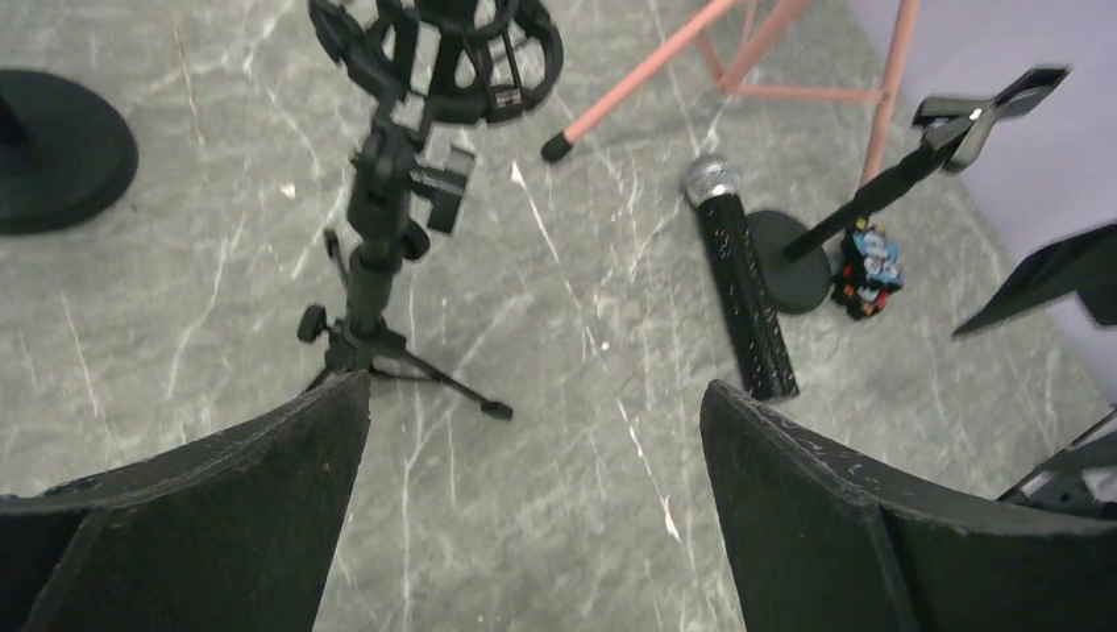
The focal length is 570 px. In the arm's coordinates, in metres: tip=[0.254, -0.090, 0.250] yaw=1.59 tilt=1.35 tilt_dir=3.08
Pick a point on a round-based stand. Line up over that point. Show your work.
Round-based stand: at (67, 170)
Where the gripper would land: (416, 504)
Gap right in the picture ≈ -0.236 m
Gap up in the picture ≈ 0.181 m
Picture right, in the arm's axes = (cos(yaw), sin(yaw)) = (cos(1.59), sin(1.59)) = (-0.019, 1.000)
Picture up, in the arm's axes = (-sin(yaw), cos(yaw)) = (-1.000, -0.019)
Move = gap right × picture right + gap up × picture up = -0.236 × (-0.019, 1.000) + 0.181 × (-1.000, -0.019) = (-0.177, -0.239) m
Target = tip + move = (0.254, -0.090) + (-0.177, -0.239) = (0.077, -0.329) m
Distance to move = √((-0.177)² + (-0.239)²) = 0.297 m
Lined up before moving (within 0.02 m)? 0.297 ≥ 0.02, so no
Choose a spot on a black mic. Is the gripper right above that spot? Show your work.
Black mic: at (711, 183)
Where the gripper would land: (416, 504)
Gap right in the picture ≈ 0.219 m
Gap up in the picture ≈ 0.280 m
Picture right, in the arm's axes = (cos(yaw), sin(yaw)) = (cos(1.59), sin(1.59)) = (-0.019, 1.000)
Picture up, in the arm's axes = (-sin(yaw), cos(yaw)) = (-1.000, -0.019)
Move = gap right × picture right + gap up × picture up = 0.219 × (-0.019, 1.000) + 0.280 × (-1.000, -0.019) = (-0.284, 0.214) m
Target = tip + move = (0.254, -0.090) + (-0.284, 0.214) = (-0.030, 0.124) m
Distance to move = √((-0.284)² + 0.214²) = 0.356 m
Lined up (within 0.02 m)? 0.356 ≥ 0.02, so no
